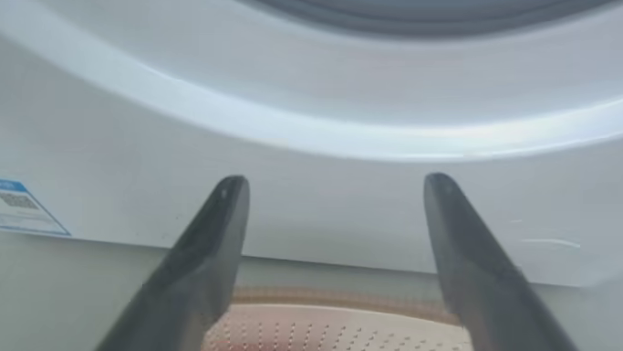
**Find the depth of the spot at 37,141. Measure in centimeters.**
Roughly 30.8cm from the viewpoint.

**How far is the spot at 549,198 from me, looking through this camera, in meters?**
About 0.309m from the camera.

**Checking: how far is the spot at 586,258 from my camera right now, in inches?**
15.4in or so.

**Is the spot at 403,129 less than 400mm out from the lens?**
yep

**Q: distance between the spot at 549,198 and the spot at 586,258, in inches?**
About 5.1in apart.

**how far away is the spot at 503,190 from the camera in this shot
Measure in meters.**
Roughly 0.303m.

